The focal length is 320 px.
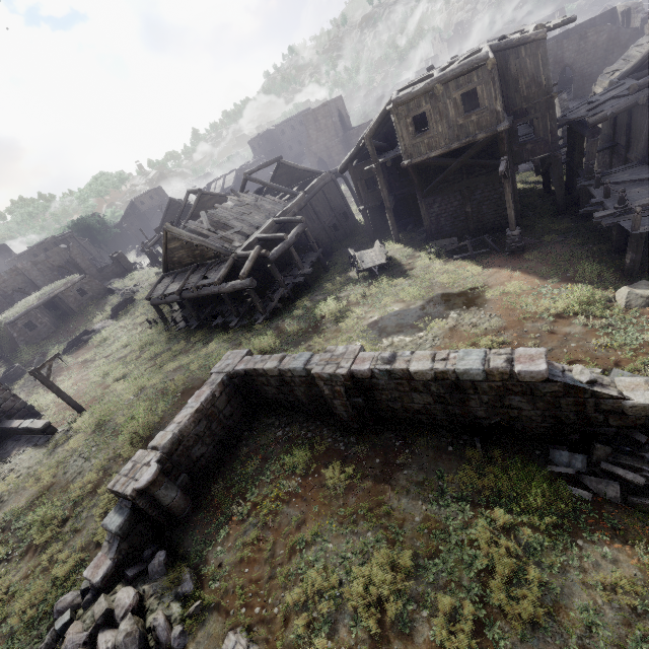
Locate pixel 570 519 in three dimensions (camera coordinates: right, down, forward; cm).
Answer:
(507, 403, 670)

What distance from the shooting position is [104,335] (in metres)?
27.4

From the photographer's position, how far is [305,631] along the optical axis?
21.6ft

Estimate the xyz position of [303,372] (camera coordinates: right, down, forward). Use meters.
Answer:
(-0.67, 1.55, 10.47)

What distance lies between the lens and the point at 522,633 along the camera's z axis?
5.54m

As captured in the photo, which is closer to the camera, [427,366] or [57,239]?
[427,366]

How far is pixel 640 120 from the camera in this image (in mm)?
15664

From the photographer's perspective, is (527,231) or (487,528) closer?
(487,528)

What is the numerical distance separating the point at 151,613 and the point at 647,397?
39.2 ft

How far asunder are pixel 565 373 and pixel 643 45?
23469 mm

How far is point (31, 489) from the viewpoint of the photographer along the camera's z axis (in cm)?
1284

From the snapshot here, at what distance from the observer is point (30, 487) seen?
1288 cm

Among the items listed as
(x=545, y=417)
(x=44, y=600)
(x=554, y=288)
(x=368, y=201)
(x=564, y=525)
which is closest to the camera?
(x=564, y=525)

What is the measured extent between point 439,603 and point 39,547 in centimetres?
1286

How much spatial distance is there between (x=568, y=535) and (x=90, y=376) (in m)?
26.6

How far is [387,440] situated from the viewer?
9844mm

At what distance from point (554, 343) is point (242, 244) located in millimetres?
17847

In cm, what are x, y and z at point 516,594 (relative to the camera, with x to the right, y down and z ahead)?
(356, 501, 602)

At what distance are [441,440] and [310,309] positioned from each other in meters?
11.1

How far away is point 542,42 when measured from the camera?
1505 centimetres

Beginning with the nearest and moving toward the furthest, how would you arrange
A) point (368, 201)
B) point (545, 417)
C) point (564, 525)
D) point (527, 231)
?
point (564, 525) < point (545, 417) < point (527, 231) < point (368, 201)

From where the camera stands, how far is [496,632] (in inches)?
223

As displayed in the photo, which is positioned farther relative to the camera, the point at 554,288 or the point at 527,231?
the point at 527,231
